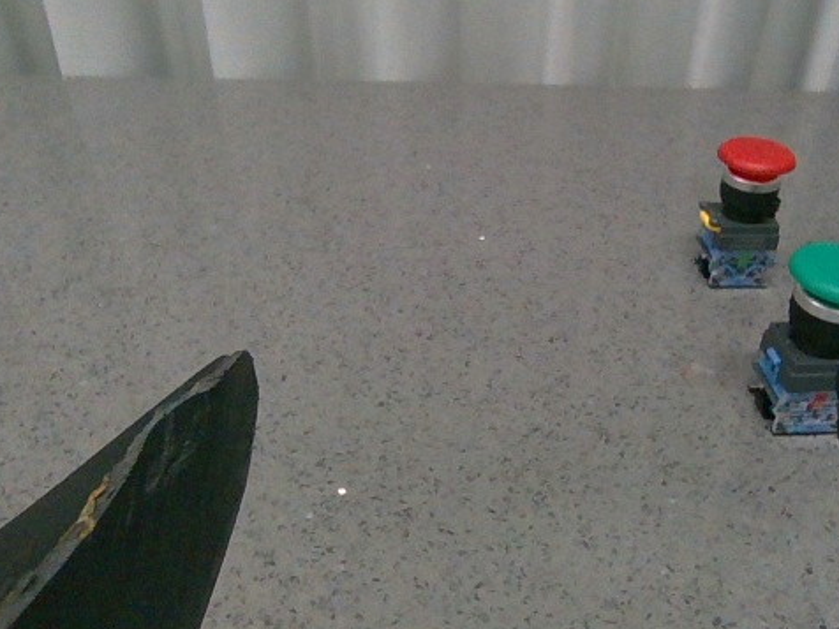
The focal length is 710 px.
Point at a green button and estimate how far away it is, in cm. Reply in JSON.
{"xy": [836, 272], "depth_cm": 26.2}
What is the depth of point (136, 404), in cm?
30.3
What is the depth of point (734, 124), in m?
0.59
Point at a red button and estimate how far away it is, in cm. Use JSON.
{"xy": [755, 157], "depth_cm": 35.2}
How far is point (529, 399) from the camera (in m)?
0.31
